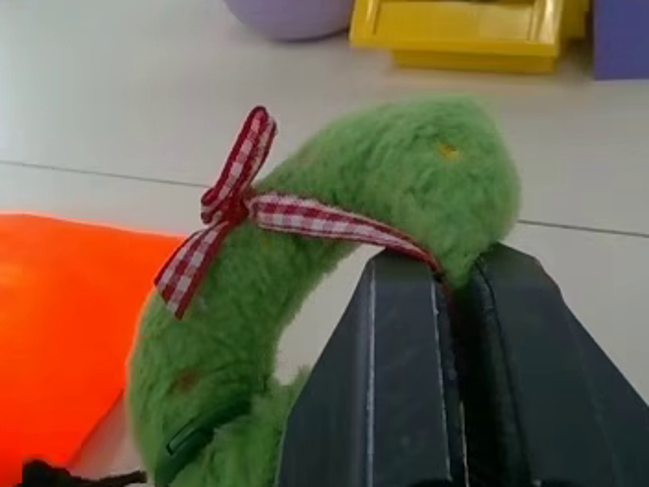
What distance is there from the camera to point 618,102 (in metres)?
0.361

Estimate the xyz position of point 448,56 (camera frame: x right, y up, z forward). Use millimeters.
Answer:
(74, 112, 427)

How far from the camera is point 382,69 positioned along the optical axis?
45.6 cm

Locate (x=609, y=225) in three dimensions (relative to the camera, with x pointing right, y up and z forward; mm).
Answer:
(114, 7, 285)

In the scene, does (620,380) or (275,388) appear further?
(275,388)

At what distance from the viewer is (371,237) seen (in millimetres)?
95

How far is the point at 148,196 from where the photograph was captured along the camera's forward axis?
38.5cm

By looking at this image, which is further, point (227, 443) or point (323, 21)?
point (323, 21)

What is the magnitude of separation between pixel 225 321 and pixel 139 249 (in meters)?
0.225

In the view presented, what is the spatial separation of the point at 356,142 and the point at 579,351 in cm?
4.4

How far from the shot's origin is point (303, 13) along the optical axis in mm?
487

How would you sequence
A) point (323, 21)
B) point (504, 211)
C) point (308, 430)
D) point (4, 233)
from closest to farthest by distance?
point (308, 430)
point (504, 211)
point (4, 233)
point (323, 21)

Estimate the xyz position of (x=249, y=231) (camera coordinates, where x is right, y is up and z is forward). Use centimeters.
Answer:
(-1.1, 0.2, 10.9)

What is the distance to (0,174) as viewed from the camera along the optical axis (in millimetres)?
445

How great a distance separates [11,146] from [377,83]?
0.236 m

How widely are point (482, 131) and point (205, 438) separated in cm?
5.7

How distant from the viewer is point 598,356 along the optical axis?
0.070 metres

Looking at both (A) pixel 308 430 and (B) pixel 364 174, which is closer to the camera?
(A) pixel 308 430

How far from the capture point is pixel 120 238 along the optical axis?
329 mm

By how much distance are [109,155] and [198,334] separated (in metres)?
0.351

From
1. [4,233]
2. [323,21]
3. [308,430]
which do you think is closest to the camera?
[308,430]

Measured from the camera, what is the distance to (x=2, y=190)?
0.425 m

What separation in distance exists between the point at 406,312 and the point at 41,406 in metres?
0.210
